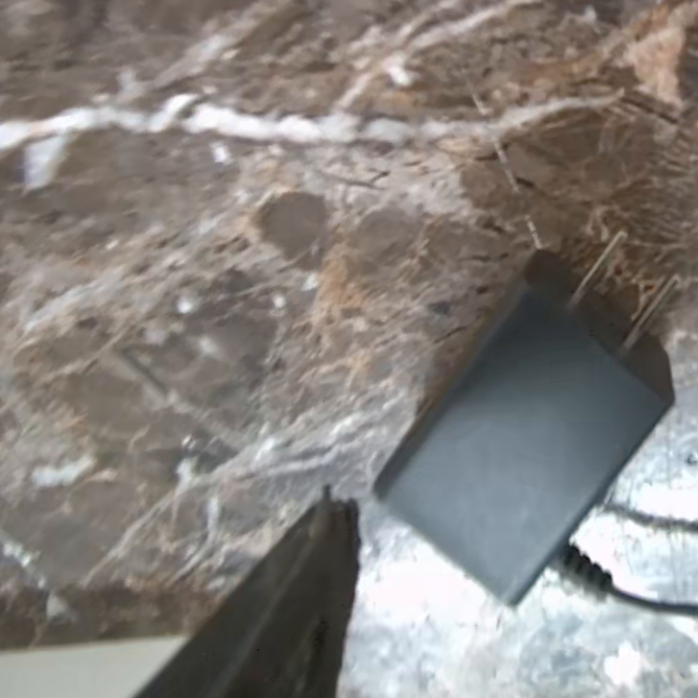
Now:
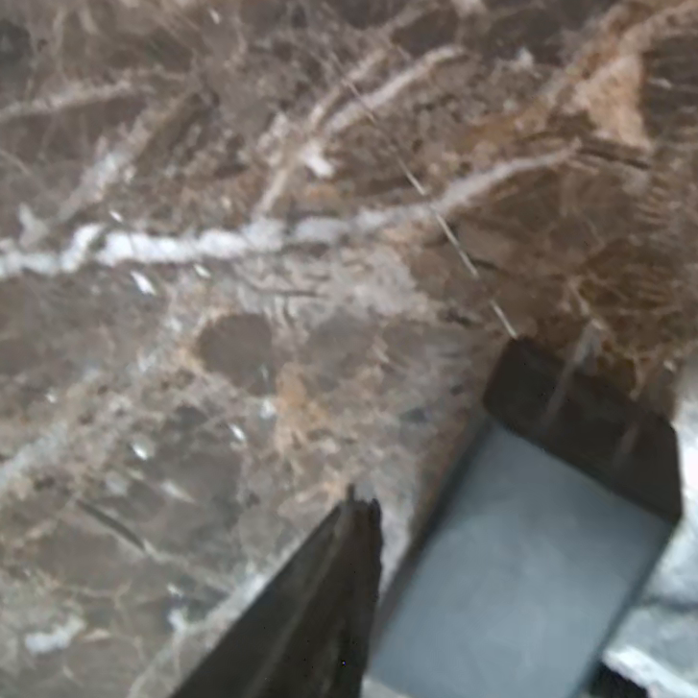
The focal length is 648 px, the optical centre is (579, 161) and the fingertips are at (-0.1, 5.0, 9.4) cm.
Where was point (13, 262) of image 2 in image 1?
[105, 116]
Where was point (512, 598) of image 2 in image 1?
[519, 448]
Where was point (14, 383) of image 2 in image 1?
[80, 226]
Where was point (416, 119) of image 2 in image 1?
[489, 50]
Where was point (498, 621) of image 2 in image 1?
[502, 471]
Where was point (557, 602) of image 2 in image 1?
[554, 465]
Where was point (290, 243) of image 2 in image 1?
[360, 138]
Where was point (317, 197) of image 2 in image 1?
[391, 102]
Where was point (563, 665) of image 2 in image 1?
[552, 513]
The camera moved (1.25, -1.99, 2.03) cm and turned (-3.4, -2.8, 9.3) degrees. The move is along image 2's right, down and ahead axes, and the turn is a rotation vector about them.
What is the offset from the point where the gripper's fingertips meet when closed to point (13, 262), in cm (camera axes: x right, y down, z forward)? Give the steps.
In image 1: (105, 116)
Lens distortion: small
Corrected for the turn = (105, 116) rotated by (3.4, 2.8, -9.3) degrees = (147, 152)
Disparity in x = 147 − 13 = 134 px
Pixels from centre = 147 − 579 = -432 px
Depth = (focal length × move right − pixels from centre × move ahead) ÷ disparity = (648 × 1.25 − (-432) × 2.03) ÷ 134 = (810 − (-876.96)) ÷ 134 = 1686.96 ÷ 134 = 12.6 cm
Right of the camera = (x − centre x) × depth ÷ focal length = (13 − 579) × 12.6 ÷ 648 = -11.0 cm
Down from the camera = (y − centre y) × depth ÷ focal length = (262 − 161) × 12.6 ÷ 648 = 2.0 cm
Offset = (right, down, depth) − fingertips = (-11.0, 2.0, 12.6) − (-0.1, 5.0, 9.4) = (-10.9, -3.0, 3.2) cm
Would closing now pinch that exact spot? no
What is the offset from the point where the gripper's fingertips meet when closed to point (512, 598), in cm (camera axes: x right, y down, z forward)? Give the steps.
In image 1: (519, 448)
Lens distortion: small
Corrected for the turn = (519, 448) rotated by (3.4, 2.8, -9.3) degrees = (595, 406)
Disparity in y = 406 − 598 = -192 px
Pixels from centre = 406 − 161 = 245 px
Depth = (focal length × move down − pixels from centre × move ahead) ÷ disparity = (648 × (-1.99) − 245 × 2.03) ÷ (-192) = (-1289.52 − 497.35) ÷ (-192) = -1786.87 ÷ (-192) = 9.3 cm
Right of the camera ≈ -1.0 cm
Down from the camera ≈ 5.9 cm
Offset = (right, down, depth) − fingertips = (-1.0, 5.9, 9.3) − (-0.1, 5.0, 9.4) = (-0.9, 0.9, -0.1) cm
Would closing now pinch that exact spot? yes
